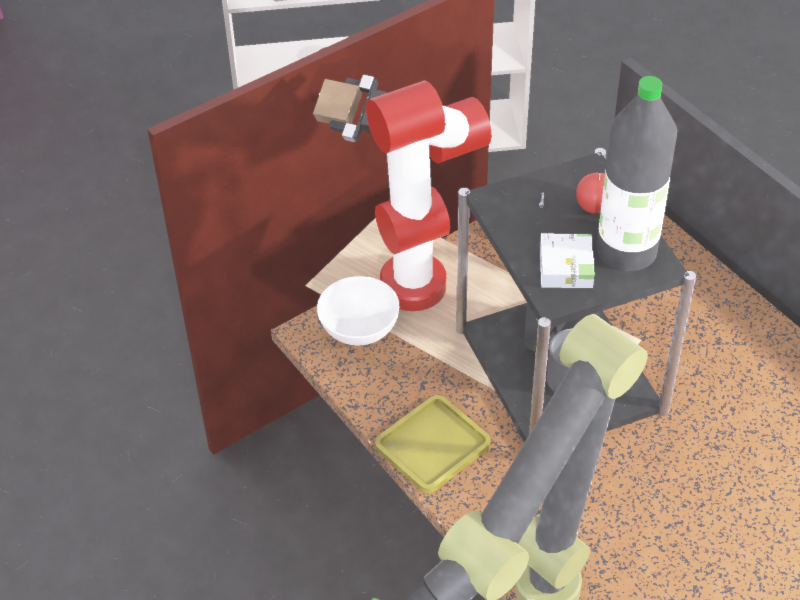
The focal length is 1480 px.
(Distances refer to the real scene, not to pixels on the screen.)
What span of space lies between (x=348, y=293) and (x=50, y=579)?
985mm

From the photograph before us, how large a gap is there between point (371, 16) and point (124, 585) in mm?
1899

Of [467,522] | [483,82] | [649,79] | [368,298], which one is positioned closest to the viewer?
[467,522]

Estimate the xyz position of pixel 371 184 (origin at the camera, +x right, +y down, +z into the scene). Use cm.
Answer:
(-5.7, -23.0, 293.9)

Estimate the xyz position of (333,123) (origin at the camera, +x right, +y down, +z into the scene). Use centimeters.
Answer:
(-11.4, -30.3, 253.6)

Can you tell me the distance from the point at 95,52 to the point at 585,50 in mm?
1359

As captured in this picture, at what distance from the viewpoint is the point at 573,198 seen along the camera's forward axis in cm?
221.7

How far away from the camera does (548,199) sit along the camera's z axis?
7.271 feet

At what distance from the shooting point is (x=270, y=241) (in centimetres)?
286.0

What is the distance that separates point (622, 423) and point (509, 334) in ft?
0.807

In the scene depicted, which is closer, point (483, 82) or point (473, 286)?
point (473, 286)

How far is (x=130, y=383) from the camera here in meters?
3.326

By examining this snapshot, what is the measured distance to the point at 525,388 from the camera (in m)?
2.365

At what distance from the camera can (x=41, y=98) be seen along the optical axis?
398.1cm

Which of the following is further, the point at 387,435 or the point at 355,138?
the point at 355,138

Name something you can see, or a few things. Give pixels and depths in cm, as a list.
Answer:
- box (566, 261): 209.1 cm

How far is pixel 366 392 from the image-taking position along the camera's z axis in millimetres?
2387

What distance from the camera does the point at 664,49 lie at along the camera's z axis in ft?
13.375
